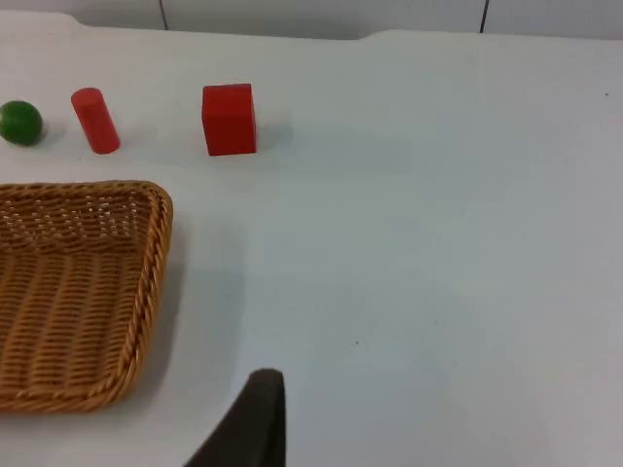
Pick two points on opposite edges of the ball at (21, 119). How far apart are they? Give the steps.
True span ≈ 4.5 cm
Endpoints: (21, 100), (21, 146)
Span in pixels = 146 − 100 = 46 px
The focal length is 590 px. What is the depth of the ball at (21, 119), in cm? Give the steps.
Distance = focal length × true span ÷ span in pixels = 590 × 4.5 ÷ 46 = 57.7 cm
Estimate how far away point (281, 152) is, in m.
0.59
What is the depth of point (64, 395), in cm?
37.4
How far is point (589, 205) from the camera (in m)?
0.53
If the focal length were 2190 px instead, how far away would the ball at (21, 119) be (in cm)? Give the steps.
Distance = focal length × true span ÷ span in pixels = 2190 × 4.5 ÷ 46 = 214.2 cm
